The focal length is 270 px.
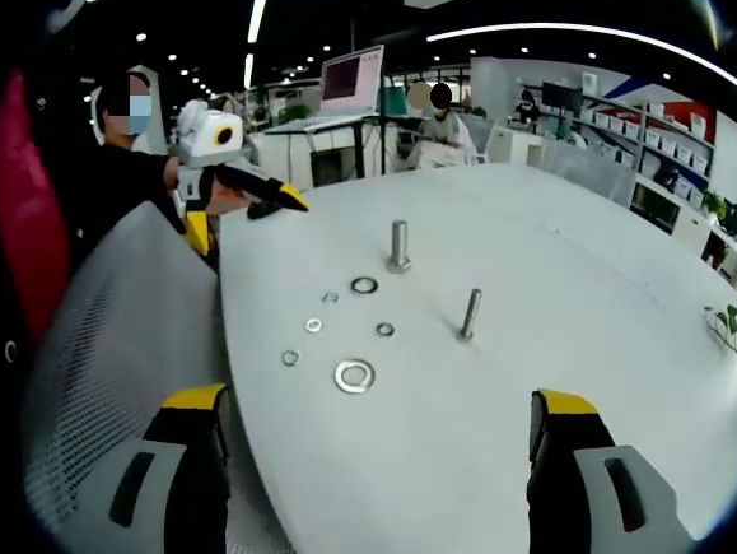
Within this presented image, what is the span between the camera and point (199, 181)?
22.0cm

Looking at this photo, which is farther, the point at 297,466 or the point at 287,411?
the point at 287,411

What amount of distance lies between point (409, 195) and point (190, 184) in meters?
0.467

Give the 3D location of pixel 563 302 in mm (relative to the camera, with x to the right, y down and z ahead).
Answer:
(254, 34, 286)

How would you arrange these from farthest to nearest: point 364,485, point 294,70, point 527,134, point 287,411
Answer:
point 294,70
point 527,134
point 287,411
point 364,485

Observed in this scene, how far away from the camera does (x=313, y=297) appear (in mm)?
315

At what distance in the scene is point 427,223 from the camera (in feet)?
1.523

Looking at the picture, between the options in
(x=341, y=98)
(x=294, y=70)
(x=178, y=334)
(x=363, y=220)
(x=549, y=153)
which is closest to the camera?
(x=178, y=334)

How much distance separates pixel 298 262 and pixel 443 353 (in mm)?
235

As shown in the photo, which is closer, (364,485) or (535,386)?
(364,485)

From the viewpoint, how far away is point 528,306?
28.5 centimetres

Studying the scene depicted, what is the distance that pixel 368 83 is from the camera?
0.664m

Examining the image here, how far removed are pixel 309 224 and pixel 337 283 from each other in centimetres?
18.6

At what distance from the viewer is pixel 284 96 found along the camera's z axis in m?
3.538

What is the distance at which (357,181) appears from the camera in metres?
0.681

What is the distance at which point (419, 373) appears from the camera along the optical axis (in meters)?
0.226

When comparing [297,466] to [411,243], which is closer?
[297,466]

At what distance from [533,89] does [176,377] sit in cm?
429.4

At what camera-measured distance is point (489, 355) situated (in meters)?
0.235

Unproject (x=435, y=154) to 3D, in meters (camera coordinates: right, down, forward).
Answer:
(0.544, -0.986, 1.978)

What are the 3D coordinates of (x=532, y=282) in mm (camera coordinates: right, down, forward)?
(225, 7, 322)

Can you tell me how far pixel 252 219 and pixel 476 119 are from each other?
3.016 metres

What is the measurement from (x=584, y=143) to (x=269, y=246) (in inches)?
152.25
